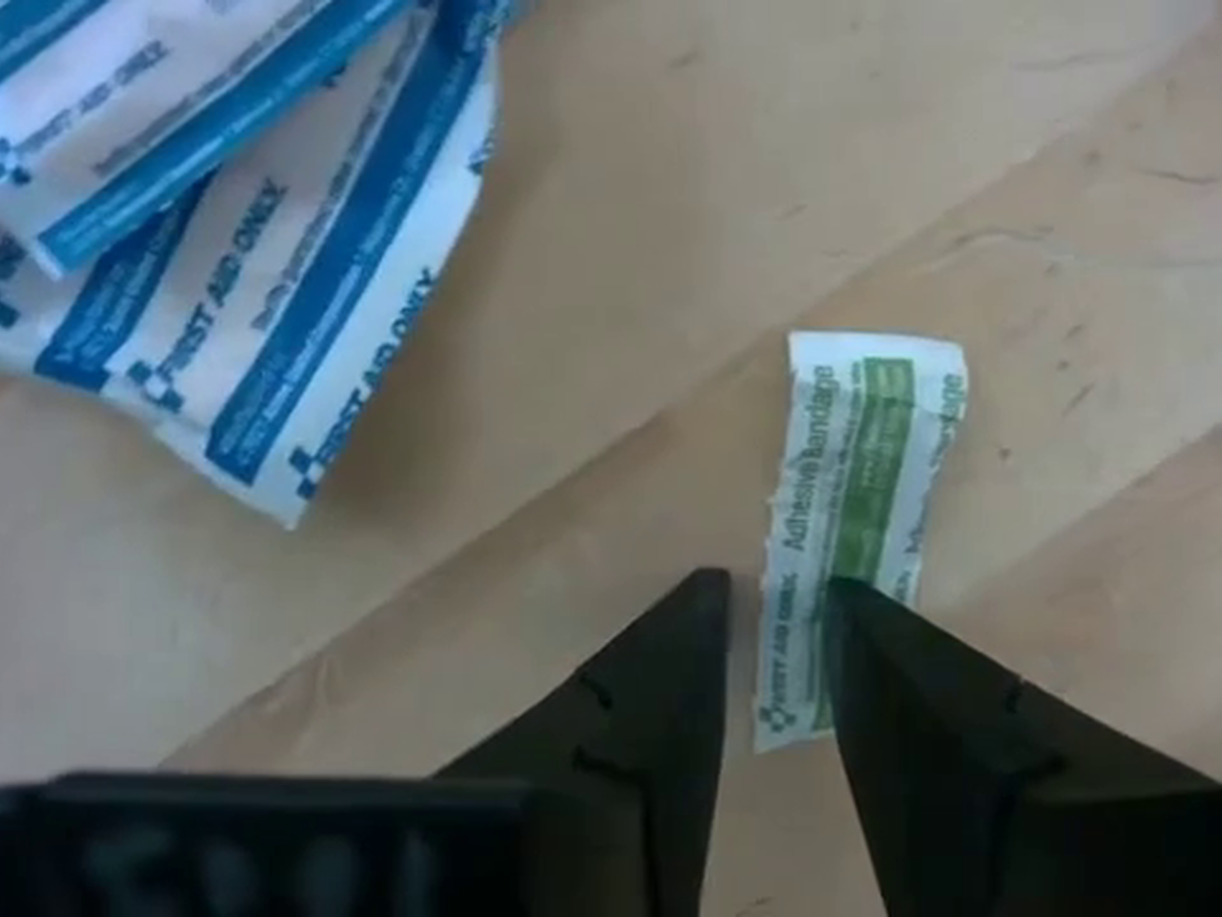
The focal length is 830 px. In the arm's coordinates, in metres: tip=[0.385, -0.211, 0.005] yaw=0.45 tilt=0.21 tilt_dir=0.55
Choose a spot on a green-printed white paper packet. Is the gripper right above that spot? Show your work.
Green-printed white paper packet: at (854, 500)
Going straight down, the gripper lands at: (760, 610)
Gap right in the image ≈ 0.010 m
Gap up in the image ≈ 0.018 m
Image right, in the arm's axes = (cos(yaw), sin(yaw)) = (cos(0.45), sin(0.45)) = (0.900, 0.435)
Image up, in the arm's axes = (-sin(yaw), cos(yaw)) = (-0.435, 0.900)
Move = gap right · image right + gap up · image up = 0.010 · (0.900, 0.435) + 0.018 · (-0.435, 0.900) = (0.001, 0.021) m
New position = tip + move = (0.385, -0.211) + (0.001, 0.021) = (0.386, -0.190) m
Length of the move = √(0.001² + 0.021²) = 0.021 m
Lined up (within 0.02 m)? 0.021 ≥ 0.02, so no
